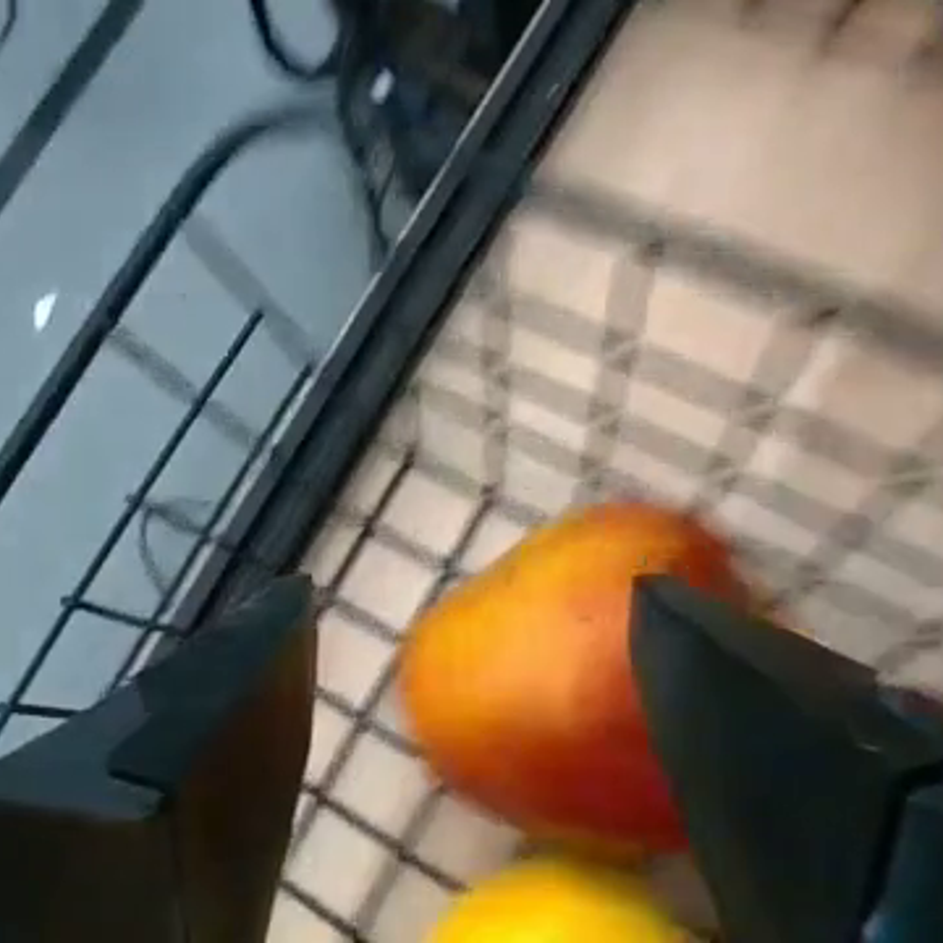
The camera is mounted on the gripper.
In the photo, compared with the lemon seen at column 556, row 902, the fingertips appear higher.
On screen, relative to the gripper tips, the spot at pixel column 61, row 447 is higher.
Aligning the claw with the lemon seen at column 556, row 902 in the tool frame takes 1in to the right and 4in down.
